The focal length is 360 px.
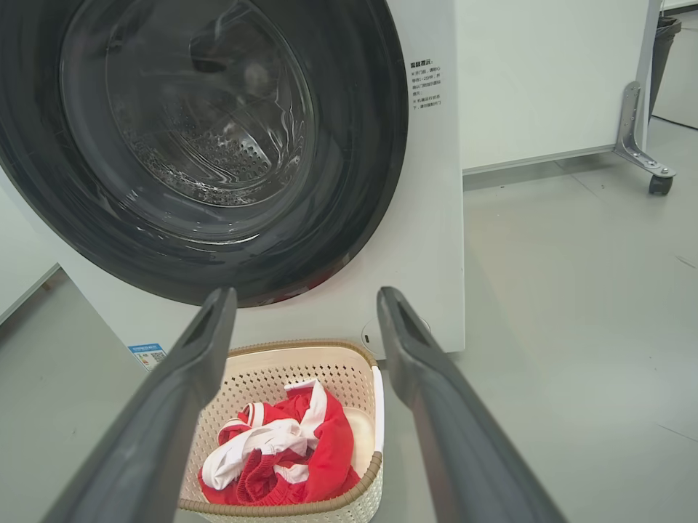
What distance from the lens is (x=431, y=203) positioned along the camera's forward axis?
0.48 meters

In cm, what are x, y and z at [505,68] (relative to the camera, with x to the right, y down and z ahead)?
(39.1, -48.5, 95.8)

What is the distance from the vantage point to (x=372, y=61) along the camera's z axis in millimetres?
369

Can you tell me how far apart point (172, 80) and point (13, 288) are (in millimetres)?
1171

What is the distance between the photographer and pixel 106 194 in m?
0.48

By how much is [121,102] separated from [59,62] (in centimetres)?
7.4

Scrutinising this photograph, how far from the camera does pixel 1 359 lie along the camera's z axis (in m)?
0.98

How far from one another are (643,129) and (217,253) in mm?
1212

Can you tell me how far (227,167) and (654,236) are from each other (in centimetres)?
91.1

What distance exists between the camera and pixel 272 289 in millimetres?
510

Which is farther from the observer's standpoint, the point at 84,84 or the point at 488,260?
the point at 488,260

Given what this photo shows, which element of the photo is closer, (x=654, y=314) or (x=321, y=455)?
(x=321, y=455)

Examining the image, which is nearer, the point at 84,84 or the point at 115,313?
the point at 84,84

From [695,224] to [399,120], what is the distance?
84.4 centimetres

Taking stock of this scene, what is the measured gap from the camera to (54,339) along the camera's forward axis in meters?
1.01

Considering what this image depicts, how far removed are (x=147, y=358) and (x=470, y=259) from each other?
756 mm

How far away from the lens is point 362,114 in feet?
1.31

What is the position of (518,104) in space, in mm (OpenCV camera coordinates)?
(446, -414, 1007)

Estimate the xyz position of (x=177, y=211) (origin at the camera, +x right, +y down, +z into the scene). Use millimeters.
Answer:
(-254, -74, 514)

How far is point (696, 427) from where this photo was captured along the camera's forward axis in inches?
18.65

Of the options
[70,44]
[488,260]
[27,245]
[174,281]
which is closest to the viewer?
[70,44]

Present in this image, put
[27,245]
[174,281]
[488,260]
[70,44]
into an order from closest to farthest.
[70,44] → [174,281] → [488,260] → [27,245]

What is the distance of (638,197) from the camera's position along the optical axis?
97.8cm
